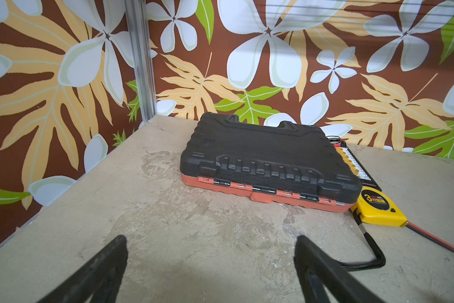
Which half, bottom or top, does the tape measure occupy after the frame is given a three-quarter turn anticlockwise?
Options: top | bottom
bottom
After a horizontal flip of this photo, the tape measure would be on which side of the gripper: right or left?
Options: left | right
left
